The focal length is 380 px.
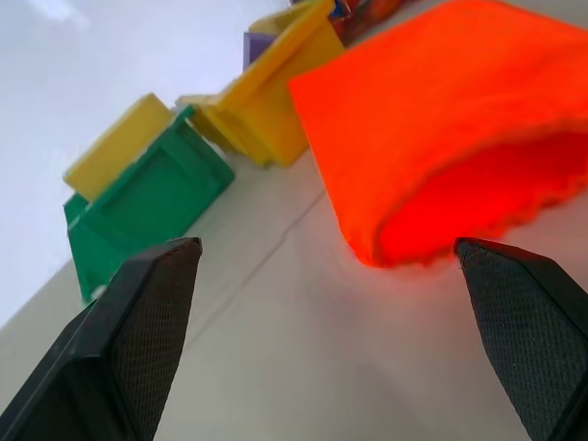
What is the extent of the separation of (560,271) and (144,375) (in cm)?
8.0

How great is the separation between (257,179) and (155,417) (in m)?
0.271

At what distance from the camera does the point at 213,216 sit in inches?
13.29

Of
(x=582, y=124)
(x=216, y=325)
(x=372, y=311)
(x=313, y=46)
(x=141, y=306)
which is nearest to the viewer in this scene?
(x=141, y=306)

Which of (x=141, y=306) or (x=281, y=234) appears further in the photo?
(x=281, y=234)

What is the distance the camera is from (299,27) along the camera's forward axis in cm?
27.8

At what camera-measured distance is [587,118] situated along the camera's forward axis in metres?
0.114

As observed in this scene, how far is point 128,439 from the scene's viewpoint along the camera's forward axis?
0.064 meters

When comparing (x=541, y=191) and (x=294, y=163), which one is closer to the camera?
(x=541, y=191)

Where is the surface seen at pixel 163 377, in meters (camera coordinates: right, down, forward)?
(-0.026, 0.031, 0.074)

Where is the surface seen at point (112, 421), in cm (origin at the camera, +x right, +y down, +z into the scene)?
(-2.9, 3.3, 6.0)

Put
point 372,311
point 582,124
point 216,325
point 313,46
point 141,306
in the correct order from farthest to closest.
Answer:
point 313,46
point 216,325
point 372,311
point 582,124
point 141,306

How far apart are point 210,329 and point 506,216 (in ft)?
0.544

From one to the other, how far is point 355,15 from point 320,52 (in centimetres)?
12.7

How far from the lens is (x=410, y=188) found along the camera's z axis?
130mm

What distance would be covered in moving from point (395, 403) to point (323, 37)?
264 mm

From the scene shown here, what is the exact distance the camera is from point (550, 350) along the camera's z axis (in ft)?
0.216

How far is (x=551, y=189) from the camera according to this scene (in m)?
0.140

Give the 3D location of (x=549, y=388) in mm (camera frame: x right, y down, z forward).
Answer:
(45, 30, 66)

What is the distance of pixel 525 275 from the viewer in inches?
2.86

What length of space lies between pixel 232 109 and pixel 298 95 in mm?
49

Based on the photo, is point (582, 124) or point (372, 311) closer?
point (582, 124)

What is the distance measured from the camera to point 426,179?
0.422 feet
